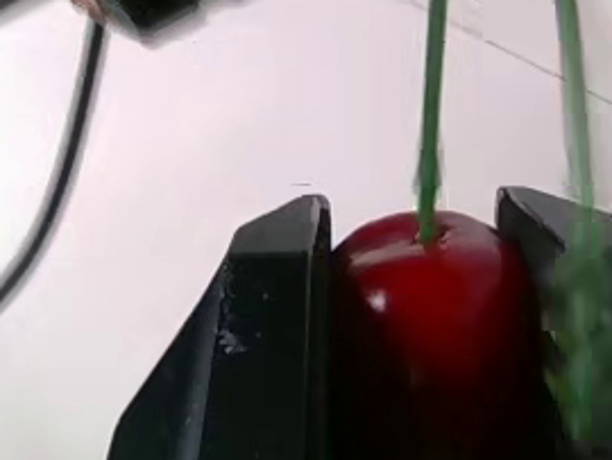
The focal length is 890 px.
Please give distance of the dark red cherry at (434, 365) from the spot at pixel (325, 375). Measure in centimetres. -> About 1.1 cm.
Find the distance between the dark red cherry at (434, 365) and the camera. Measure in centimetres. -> I'd estimate 7.5 cm.
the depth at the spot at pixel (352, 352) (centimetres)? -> Looks like 7.9 cm.
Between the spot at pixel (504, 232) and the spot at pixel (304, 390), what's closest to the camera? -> The spot at pixel (304, 390), I think.
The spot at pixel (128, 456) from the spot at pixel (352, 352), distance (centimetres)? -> About 2.3 cm, straight-line.
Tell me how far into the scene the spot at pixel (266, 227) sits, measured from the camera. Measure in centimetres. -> Looks like 8.2 cm.
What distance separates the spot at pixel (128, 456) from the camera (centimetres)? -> Roughly 6.4 cm.
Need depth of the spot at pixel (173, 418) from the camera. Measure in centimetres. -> Estimated at 6.5 cm.
